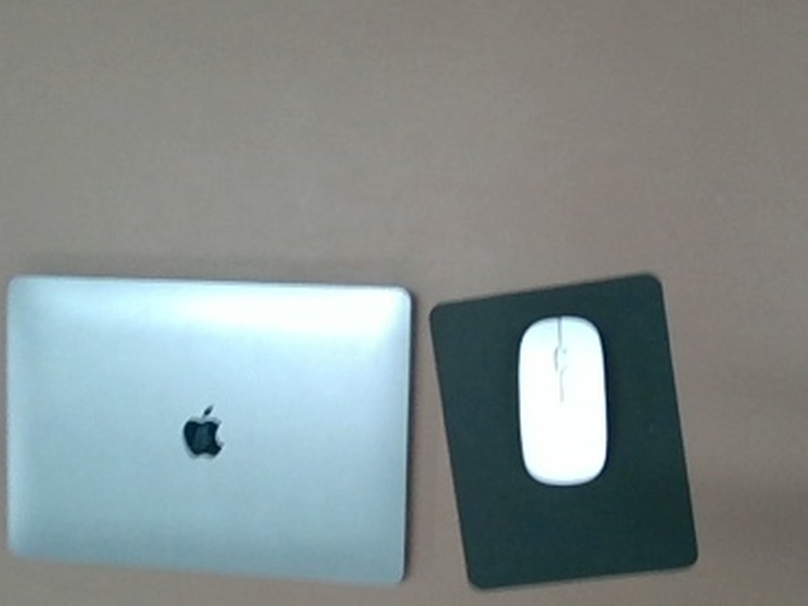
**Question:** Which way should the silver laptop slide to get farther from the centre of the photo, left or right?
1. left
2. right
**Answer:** 1.

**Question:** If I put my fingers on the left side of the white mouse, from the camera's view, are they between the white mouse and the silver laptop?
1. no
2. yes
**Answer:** 2.

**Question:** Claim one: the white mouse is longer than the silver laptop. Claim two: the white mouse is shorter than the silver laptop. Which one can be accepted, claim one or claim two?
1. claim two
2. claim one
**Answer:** 1.

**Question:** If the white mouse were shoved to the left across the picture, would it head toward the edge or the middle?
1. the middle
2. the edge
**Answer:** 1.

